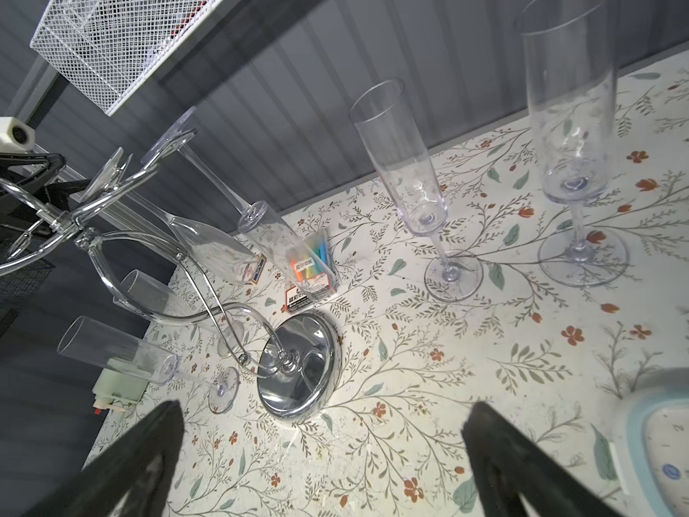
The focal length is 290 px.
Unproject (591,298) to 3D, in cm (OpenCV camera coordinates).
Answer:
(24.0, 3.6, 30.3)

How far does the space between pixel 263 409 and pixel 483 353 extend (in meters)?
0.316

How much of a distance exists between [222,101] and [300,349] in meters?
0.441

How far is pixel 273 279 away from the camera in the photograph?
583 mm

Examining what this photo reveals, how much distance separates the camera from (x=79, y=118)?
0.571 meters

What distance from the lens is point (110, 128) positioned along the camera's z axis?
23.07 inches

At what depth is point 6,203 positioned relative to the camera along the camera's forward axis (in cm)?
28.2

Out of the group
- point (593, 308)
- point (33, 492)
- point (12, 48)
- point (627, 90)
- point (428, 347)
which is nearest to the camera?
point (593, 308)

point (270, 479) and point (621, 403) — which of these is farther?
point (270, 479)

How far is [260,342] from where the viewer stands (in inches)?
20.16

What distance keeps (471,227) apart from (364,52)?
0.973 feet

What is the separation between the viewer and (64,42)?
33.4cm

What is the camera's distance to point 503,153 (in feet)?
1.469

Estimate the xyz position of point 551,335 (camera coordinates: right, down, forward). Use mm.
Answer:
(203, 71, 304)

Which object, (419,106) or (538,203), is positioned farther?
(419,106)

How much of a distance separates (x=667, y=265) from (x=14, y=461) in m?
1.067

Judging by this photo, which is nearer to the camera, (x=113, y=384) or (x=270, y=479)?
(x=270, y=479)

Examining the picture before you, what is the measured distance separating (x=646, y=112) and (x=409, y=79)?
29.4 cm

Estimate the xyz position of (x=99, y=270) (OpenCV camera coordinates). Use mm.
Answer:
(-206, 9, 228)

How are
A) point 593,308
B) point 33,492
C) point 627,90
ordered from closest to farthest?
1. point 593,308
2. point 627,90
3. point 33,492

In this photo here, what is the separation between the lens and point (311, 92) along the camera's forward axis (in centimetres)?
49.6

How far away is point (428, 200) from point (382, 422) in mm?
239

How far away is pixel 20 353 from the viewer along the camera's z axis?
57.7 centimetres
